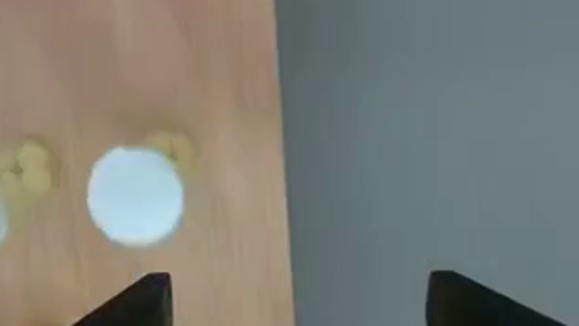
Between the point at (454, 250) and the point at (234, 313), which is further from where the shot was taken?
the point at (454, 250)
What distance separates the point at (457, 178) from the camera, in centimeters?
27.6 cm
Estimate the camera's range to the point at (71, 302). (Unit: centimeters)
23.0 cm
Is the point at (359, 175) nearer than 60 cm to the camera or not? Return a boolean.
true
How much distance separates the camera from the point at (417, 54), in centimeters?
26.4 cm
